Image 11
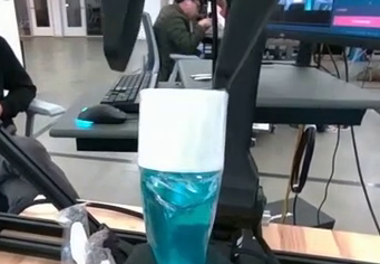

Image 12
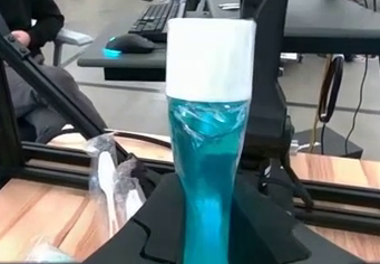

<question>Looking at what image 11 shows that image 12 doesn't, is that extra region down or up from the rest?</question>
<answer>Up</answer>
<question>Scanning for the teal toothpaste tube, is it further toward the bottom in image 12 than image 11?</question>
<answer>No</answer>
